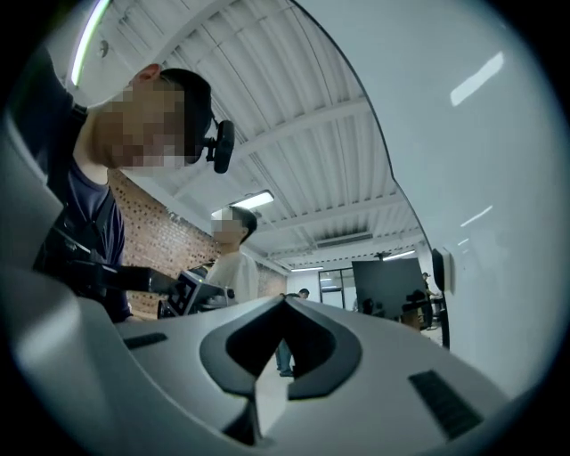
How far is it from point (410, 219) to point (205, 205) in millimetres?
5027

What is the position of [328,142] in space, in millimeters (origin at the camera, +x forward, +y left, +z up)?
(1509, -553, 1065)

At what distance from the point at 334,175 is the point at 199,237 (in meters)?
2.781

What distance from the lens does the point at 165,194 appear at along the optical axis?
192.6cm

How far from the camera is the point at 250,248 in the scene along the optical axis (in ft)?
13.060

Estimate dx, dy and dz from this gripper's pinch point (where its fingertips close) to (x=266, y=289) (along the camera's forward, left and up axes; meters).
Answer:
(4.153, 0.609, -2.140)

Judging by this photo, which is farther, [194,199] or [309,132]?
[194,199]

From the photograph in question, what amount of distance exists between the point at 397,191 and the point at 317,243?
2189 millimetres

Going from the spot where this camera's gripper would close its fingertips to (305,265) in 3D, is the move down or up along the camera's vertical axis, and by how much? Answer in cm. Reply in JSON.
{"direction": "down", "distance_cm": 145.9}

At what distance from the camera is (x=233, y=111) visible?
3.933 ft

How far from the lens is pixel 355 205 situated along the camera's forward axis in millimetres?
2384

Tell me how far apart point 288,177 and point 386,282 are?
199.5 cm

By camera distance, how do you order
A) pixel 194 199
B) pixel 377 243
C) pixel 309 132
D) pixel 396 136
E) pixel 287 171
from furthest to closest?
pixel 377 243 > pixel 194 199 > pixel 287 171 > pixel 309 132 > pixel 396 136

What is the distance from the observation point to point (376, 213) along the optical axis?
2692mm

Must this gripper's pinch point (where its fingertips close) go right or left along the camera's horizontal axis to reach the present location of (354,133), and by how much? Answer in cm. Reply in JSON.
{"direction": "right", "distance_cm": 87.9}

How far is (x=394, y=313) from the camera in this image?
115.1 centimetres

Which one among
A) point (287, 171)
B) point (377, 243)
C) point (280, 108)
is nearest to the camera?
point (280, 108)

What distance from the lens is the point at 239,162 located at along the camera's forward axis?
1.772m

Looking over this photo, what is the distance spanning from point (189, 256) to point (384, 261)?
3.181 metres

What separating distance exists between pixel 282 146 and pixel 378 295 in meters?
2.162

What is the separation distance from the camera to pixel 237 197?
7.801 ft

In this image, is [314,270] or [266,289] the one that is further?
[314,270]

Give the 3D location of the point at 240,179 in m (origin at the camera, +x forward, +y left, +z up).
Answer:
(2.037, 0.723, 0.740)

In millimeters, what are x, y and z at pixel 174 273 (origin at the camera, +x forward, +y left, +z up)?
(1844, 1906, -837)

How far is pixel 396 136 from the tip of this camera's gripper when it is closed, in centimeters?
46.3

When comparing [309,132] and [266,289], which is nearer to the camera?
[309,132]

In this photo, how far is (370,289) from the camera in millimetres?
1293
